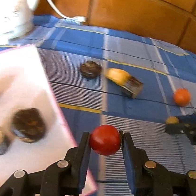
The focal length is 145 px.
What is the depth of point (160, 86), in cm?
32.0
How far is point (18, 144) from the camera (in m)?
0.16
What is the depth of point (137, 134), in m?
0.22
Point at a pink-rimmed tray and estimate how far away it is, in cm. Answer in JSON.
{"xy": [50, 134], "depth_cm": 18.3}
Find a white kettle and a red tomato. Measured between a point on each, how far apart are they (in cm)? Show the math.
White kettle: pixel (7, 10), depth: about 25.2 cm
Red tomato: pixel (105, 139), depth: about 10.7 cm
Difference in the image plane: about 35.9 cm
Depth difference = 25.2 - 10.7 = 14.5 cm
Distance = sqrt(difference in the image plane^2 + depth difference^2) = sqrt(35.9^2 + 14.5^2) = 38.7 cm
